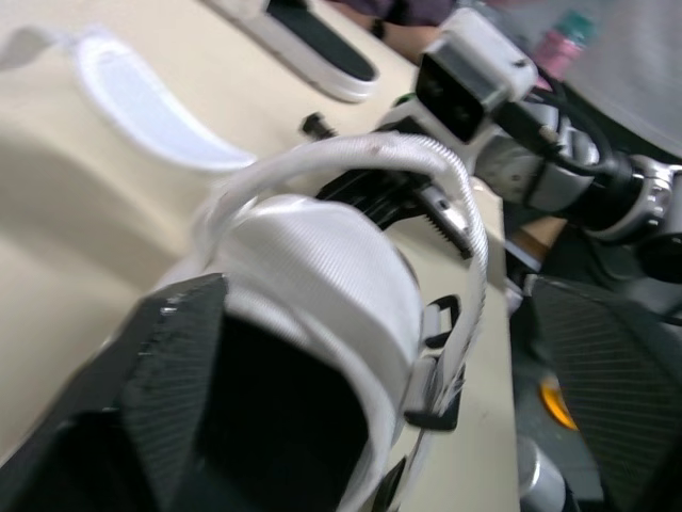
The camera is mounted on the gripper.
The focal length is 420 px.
The surface at (x=264, y=30) is at a depth of 37.1 cm.
The range from the camera to the surface at (x=513, y=164) is 28.5 cm.
The distance of the surface at (x=385, y=142) from the surface at (x=513, y=164) is about 20.8 cm.
The surface at (x=437, y=389) lies at roughly 12.2 cm from the camera.
